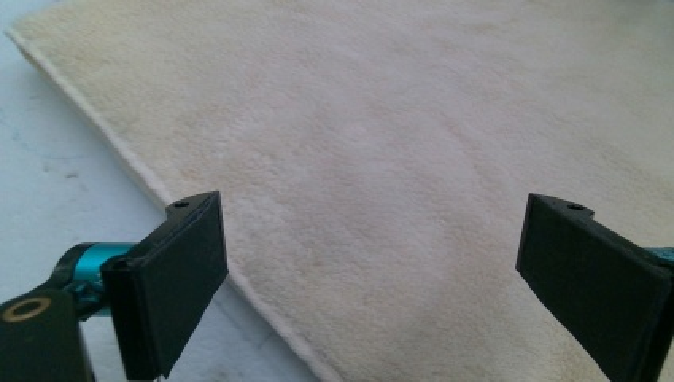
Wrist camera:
- Camera-to-spot at pixel column 78, row 37 range, in millimeters? Number only.
= 201
- Please determine how far apart the spot at pixel column 140, row 333 and the spot at pixel column 298, row 244 are. I need it in millimeters. Number only.
= 90
- What's the z-distance of the spot at pixel column 298, row 244 from the camera, in millimeters? Number only.
= 151
- Is the spot at pixel column 239, row 183 or the spot at pixel column 641, row 358 the nearer one?
= spot at pixel column 641, row 358
- depth of the spot at pixel column 19, row 129
I need it in millimeters. Number only.
= 178
- Say the depth of the spot at pixel column 299, row 215. I need it in millimeters. Number only.
= 158
- Along the viewing direction, how far away is the spot at pixel column 140, row 333, in millimeters? Number only.
= 62
- Now find how far the spot at pixel column 78, row 37 is from the spot at pixel column 299, row 215. I need it in millimeters. Number only.
= 174
